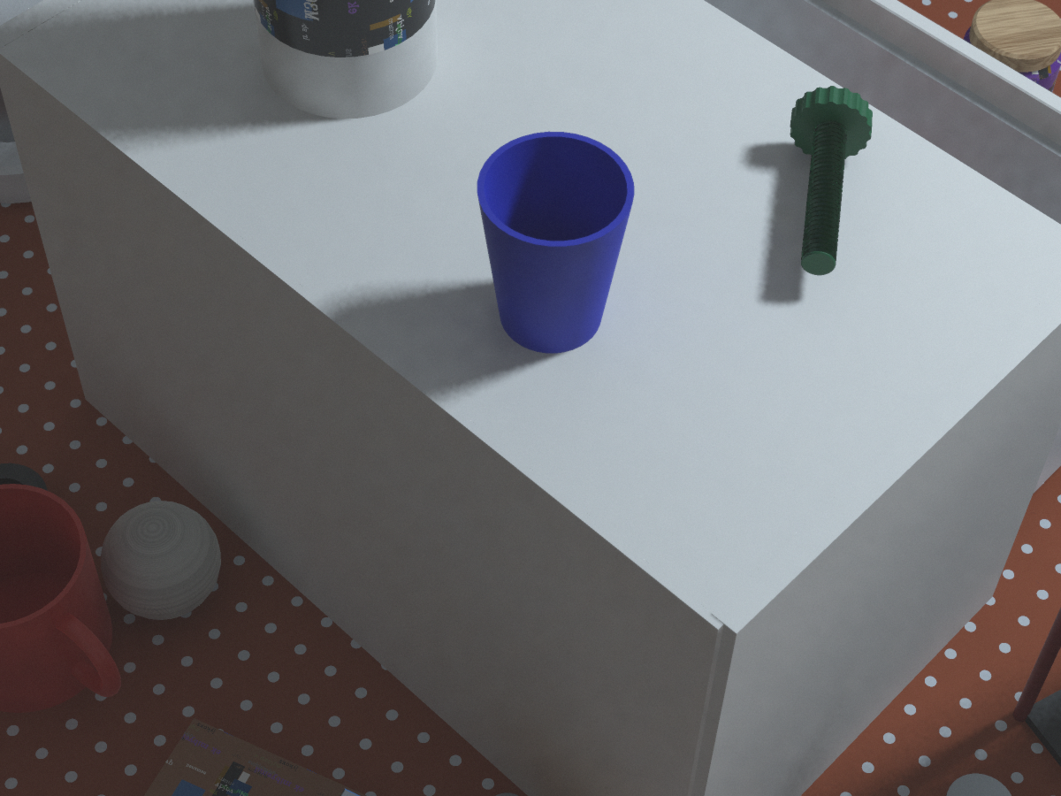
- the mug seen at (x=63, y=626) distance to camera: 39.9 inches
- camera-to-point at (x=192, y=602) distance: 42.4 inches
- lens-to-ball seen at (x=160, y=560) distance: 41.6 inches
- lens-to-cup seen at (x=553, y=206) distance: 33.4 inches
- range to the point at (x=1032, y=68): 49.9 inches
- camera depth of the bolt seen at (x=828, y=142): 35.4 inches
